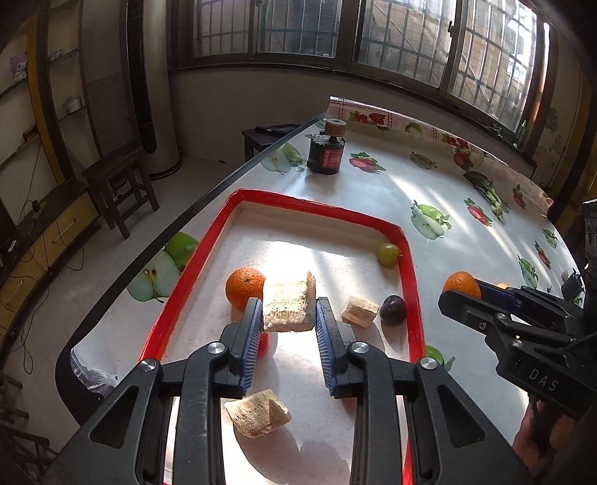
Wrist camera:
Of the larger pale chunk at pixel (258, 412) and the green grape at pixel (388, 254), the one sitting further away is the green grape.
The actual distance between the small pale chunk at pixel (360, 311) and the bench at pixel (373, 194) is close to 23.0 cm.
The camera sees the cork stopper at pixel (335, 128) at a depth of 31.9 cm.
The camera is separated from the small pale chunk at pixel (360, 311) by 17.8 cm.
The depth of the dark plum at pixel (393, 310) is 18.3 cm.
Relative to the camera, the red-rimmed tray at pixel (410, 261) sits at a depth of 21.6 cm.
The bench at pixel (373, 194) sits 34.6 cm from the camera.
